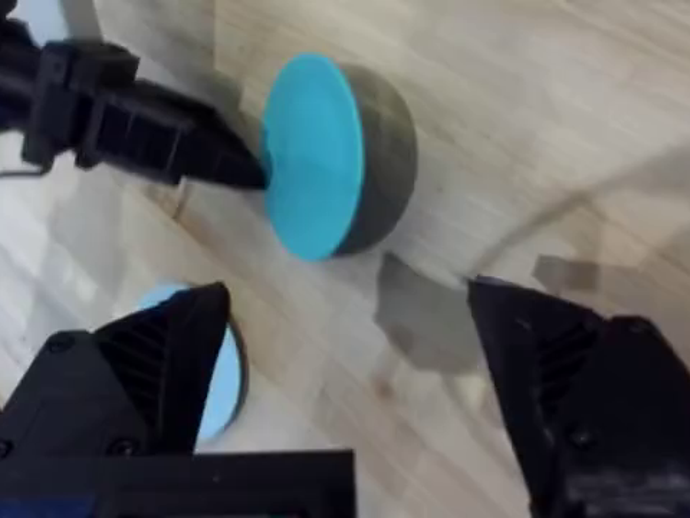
Q1. I need to know: is the point at (12, 300) nearer the camera than the teal plate at (315, 151) is? (yes/no)
A1. no

Q2. How much farther from the viewer is the point at (130, 28) than the point at (492, 223) (cm)? Use a full sentence.
A2. The camera's distance to the point at (130, 28) is greater than its distance to the point at (492, 223) by 12.0 centimetres.

Q3. Could you tell me how far apart the teal plate at (315, 151) and the point at (197, 98) really are (cm)? Use a full sentence.
A3. The distance of the teal plate at (315, 151) from the point at (197, 98) is about 13.1 centimetres.

Q4. Nearer to camera: the point at (197, 98), or the point at (604, 225)? Use a full sentence.
A4. Comparing the point at (197, 98) with the point at (604, 225), the nearer to the camera is the point at (604, 225).

Q5. How far back from the lens is the point at (600, 279) (cm)? Use a full sentence.
A5. From the lens, the point at (600, 279) is about 25.7 centimetres away.

Q6. Depth estimate for the point at (212, 131), please. Give it in cm. Use a full sentence.
A6. In this image, the depth of the point at (212, 131) is roughly 31.5 centimetres.

